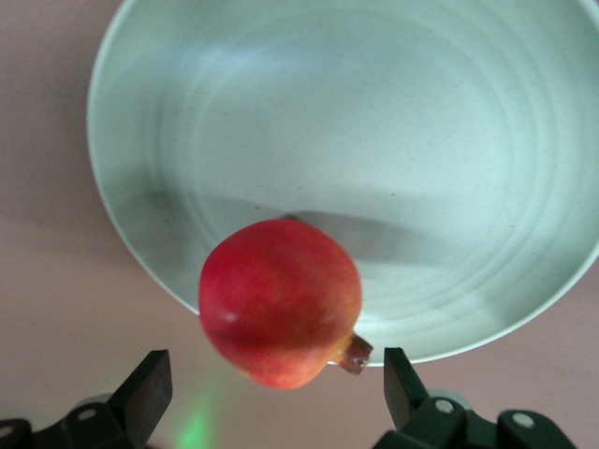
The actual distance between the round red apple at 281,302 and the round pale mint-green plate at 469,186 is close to 3.9 in.
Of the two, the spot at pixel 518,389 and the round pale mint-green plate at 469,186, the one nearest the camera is the round pale mint-green plate at 469,186.
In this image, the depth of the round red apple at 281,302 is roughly 6.5 in.
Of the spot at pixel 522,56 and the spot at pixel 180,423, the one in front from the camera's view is the spot at pixel 522,56.
